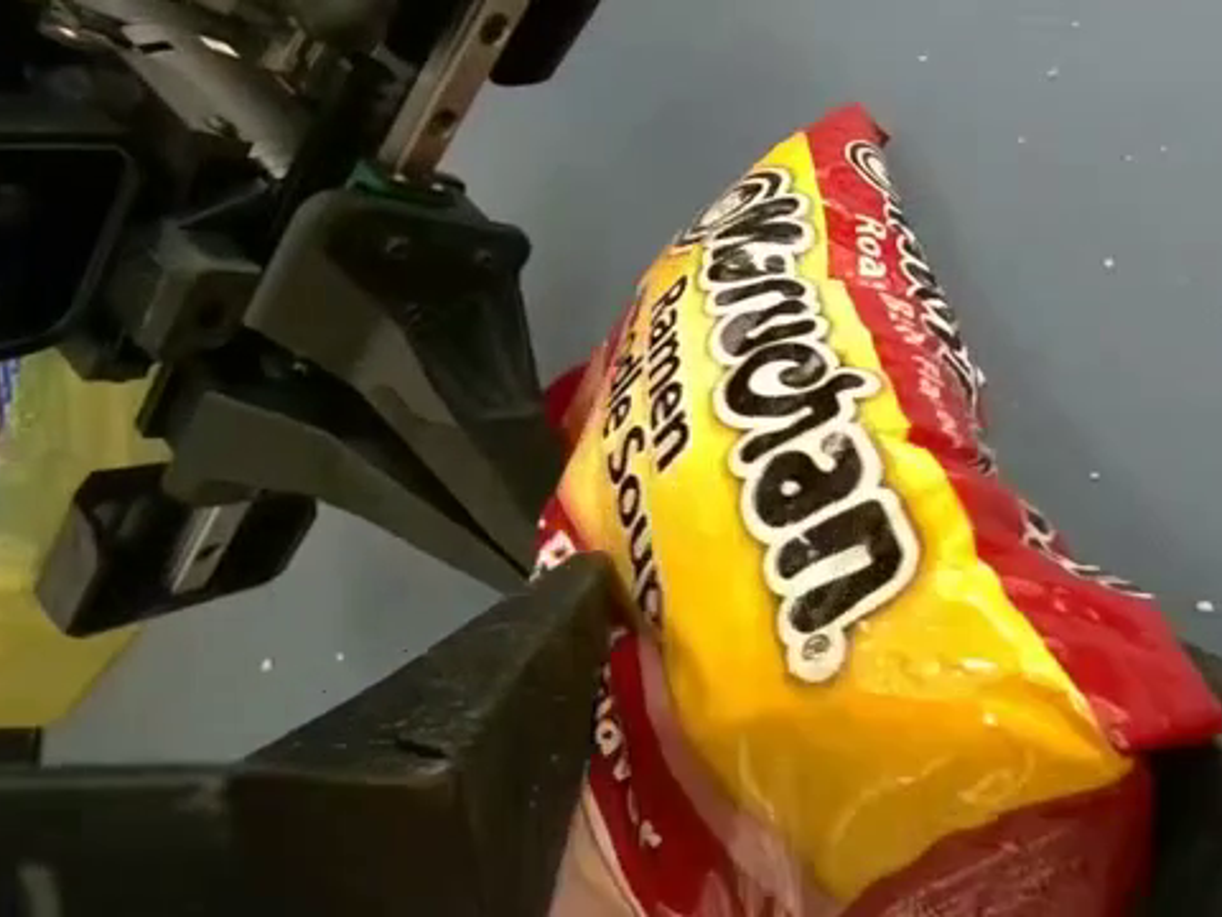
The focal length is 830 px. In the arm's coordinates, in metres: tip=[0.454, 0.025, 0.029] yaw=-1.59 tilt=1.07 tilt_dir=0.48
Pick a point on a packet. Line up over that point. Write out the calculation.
Packet: pixel (810, 587)
Spot straight below the gripper: (807, 593)
Error right in the image ≈ 0.012 m
Error up in the image ≈ -0.007 m
Image right, in the arm's axes = (cos(yaw), sin(yaw)) = (cos(-1.59), sin(-1.59)) = (-0.019, -1.000)
Image up, in the arm's axes = (-sin(yaw), cos(yaw)) = (1.000, -0.019)
Move = error right · image right + error up · image up = 0.012 · (-0.019, -1.000) + (-0.007) · (1.000, -0.019) = (-0.007, -0.012) m
New position = tip + move = (0.454, 0.025) + (-0.007, -0.012) = (0.447, 0.013) m
Distance to move = √((-0.007)² + (-0.012)²) = 0.014 m
Already lined up (within 0.02 m)? 0.014 < 0.02, so yes
